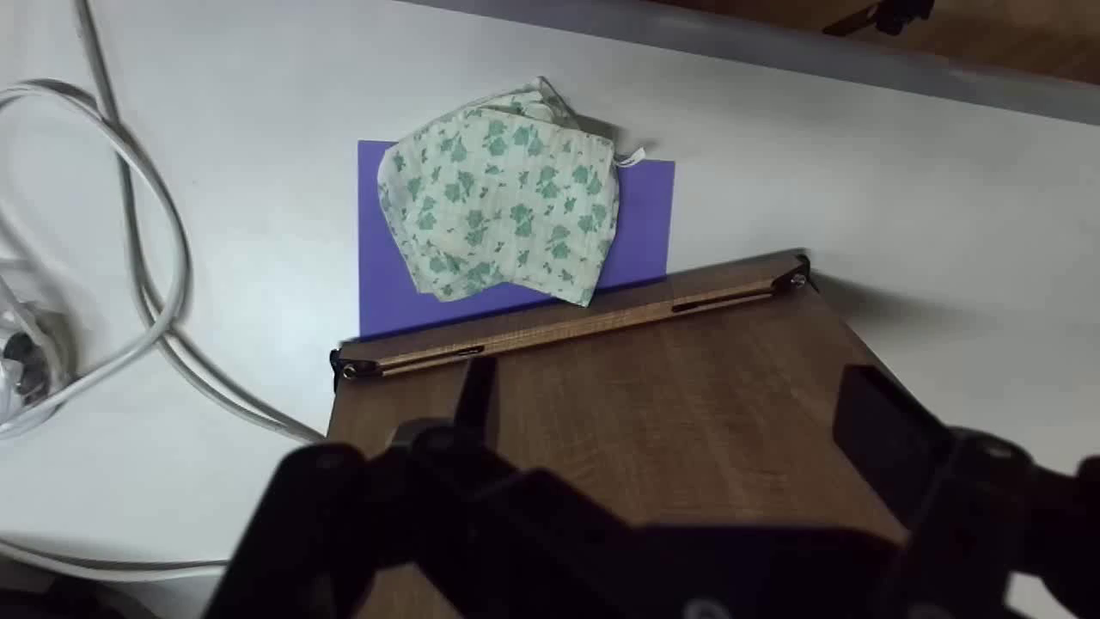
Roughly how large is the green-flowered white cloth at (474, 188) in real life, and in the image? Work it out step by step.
Actual size ≈ 18.9 cm
Opposite edges: (378, 185), (618, 194)
Apparent size = √((618 - 378)² + (194 - 185)²) = 240 px
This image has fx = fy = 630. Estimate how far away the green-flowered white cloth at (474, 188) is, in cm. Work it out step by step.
Distance = focal length × actual size / apparent size = 630 × 18.9 / 240 = 49.6 cm
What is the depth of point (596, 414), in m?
0.436
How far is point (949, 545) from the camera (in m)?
0.084
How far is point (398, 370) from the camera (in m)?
0.499
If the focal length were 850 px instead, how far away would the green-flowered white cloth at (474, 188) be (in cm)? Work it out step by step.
Distance = focal length × actual size / apparent size = 850 × 18.9 / 240 = 66.9 cm
